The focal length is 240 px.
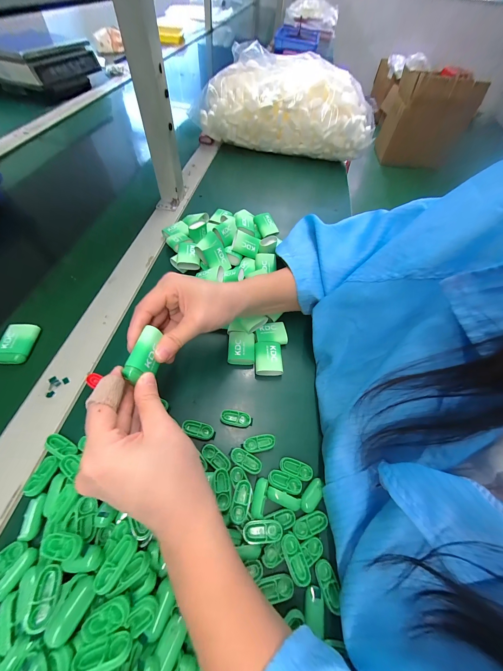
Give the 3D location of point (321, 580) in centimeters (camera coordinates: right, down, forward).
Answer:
(6.1, 21.2, 21.0)

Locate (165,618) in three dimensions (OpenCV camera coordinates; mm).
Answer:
(-63, 208, 178)

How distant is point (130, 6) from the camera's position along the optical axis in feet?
0.951

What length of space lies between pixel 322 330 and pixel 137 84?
443 mm

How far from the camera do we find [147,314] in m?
0.220

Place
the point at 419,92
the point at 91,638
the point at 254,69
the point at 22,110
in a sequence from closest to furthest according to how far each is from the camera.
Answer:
the point at 91,638 → the point at 254,69 → the point at 22,110 → the point at 419,92

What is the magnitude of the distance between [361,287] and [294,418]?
16.6 centimetres

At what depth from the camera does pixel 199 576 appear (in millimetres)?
143

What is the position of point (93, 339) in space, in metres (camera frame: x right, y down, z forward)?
(-0.206, 0.005, 0.316)

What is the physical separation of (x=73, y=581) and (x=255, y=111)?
2.633ft

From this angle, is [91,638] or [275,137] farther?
[275,137]

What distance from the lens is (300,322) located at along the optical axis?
35.0 cm

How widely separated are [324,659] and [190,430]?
0.606ft

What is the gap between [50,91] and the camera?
756 mm

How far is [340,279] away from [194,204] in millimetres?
376

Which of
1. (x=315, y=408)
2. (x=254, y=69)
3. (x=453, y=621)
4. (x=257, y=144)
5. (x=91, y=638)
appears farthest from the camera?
(x=257, y=144)

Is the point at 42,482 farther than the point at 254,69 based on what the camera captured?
No

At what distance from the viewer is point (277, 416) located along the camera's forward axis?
290 mm

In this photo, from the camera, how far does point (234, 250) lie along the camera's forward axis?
1.291ft

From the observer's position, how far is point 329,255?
11.76 inches

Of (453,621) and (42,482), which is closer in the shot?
(453,621)

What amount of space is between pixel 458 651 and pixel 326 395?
0.603ft

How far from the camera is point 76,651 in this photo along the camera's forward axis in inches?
6.24
